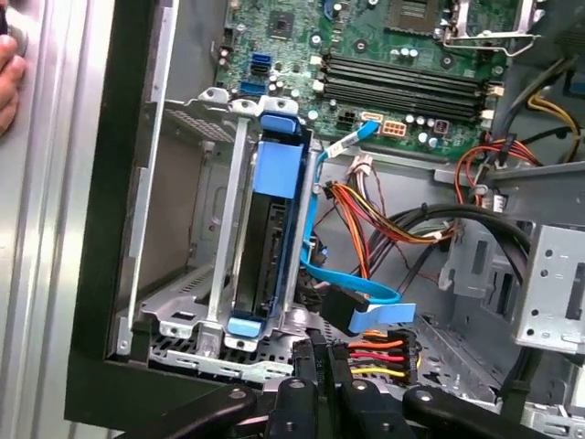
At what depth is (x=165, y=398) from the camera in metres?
0.181

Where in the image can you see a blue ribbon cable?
[360,285]

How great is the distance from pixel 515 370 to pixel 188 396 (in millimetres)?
179

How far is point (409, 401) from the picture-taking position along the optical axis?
107 mm

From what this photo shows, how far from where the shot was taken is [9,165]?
35.6 cm

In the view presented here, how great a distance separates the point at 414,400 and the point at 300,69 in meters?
0.287

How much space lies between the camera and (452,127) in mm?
318

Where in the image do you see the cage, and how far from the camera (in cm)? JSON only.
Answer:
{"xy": [211, 230], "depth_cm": 34.9}

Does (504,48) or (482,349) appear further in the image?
(504,48)

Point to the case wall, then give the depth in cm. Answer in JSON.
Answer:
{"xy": [101, 230], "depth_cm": 17.4}

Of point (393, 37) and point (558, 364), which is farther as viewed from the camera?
point (393, 37)

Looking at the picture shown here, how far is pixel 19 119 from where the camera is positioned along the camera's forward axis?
1.154 feet

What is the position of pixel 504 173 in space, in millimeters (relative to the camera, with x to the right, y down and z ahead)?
(162, -39, 274)

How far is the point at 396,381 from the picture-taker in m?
0.176

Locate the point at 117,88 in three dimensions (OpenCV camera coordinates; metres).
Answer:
(-0.083, -0.064, 0.170)

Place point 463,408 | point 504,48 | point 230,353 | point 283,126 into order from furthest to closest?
point 504,48 → point 230,353 → point 283,126 → point 463,408

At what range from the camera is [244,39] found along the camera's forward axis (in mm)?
321

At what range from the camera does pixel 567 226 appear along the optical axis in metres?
0.204

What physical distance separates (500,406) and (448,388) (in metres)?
0.036

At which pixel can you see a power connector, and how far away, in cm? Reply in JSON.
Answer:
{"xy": [409, 355], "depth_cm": 17.7}

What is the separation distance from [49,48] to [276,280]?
339 mm

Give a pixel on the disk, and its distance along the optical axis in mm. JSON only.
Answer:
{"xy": [266, 248], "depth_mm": 192}
